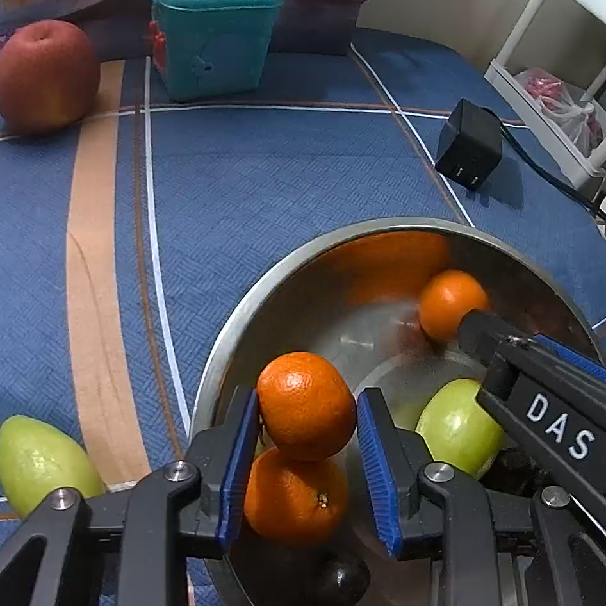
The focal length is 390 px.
Query: Suppose the robot wants the green apple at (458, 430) to leave its view as fast as possible. Should it rotate the camera right or left? Format: JSON
Result: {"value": "left"}
Query: Would pushing the orange at (309, 410) to the right, as seen from the camera, move it toward the green apple? Format: JSON
Result: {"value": "yes"}
